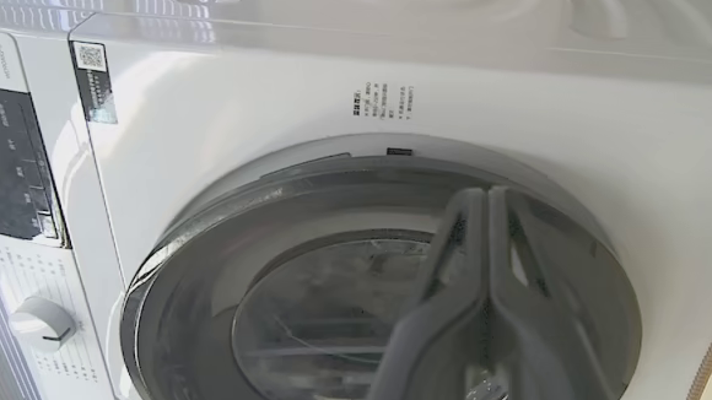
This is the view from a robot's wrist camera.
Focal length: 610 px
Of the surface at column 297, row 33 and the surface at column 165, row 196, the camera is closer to the surface at column 297, row 33.
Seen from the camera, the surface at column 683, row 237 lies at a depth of 50.2 cm.
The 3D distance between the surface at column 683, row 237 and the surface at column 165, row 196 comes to 43.4 cm.
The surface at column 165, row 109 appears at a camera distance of 45.2 cm.
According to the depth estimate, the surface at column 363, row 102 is 43.8 cm from the camera.
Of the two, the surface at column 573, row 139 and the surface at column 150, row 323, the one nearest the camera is the surface at column 573, row 139.
